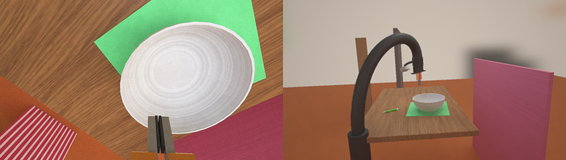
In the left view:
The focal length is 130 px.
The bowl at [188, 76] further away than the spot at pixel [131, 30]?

yes

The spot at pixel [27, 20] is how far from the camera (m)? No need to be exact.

approx. 0.23 m

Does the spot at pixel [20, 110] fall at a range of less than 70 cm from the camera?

no

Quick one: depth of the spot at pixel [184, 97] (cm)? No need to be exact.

approx. 29 cm

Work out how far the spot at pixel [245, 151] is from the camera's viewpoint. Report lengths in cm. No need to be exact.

approx. 51 cm

